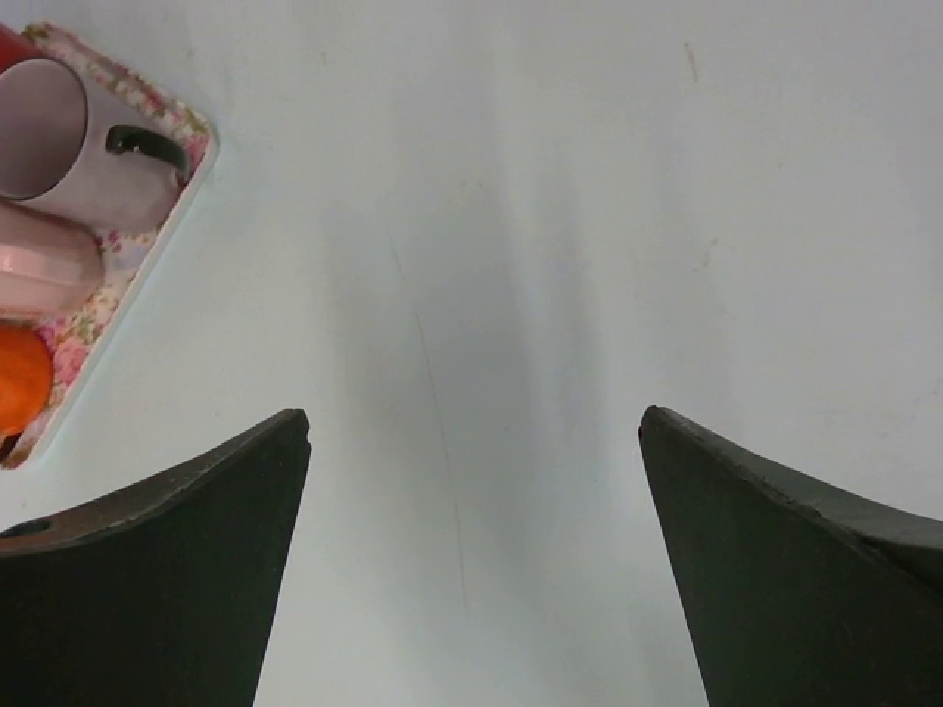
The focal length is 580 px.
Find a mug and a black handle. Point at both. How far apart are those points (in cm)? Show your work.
Mug: pixel (83, 161), depth ≈ 32.5 cm
Black handle: pixel (125, 139), depth ≈ 32.9 cm
Gap across the image ≈ 2.6 cm
Depth gap = 32.9 − 32.5 = 0.4 cm
Total distance = √(gap across the image² + depth gap²) = √(2.6² + 0.4²) = 2.6 cm
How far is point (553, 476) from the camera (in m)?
0.327
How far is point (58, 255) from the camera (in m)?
0.364
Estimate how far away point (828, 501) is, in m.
0.084
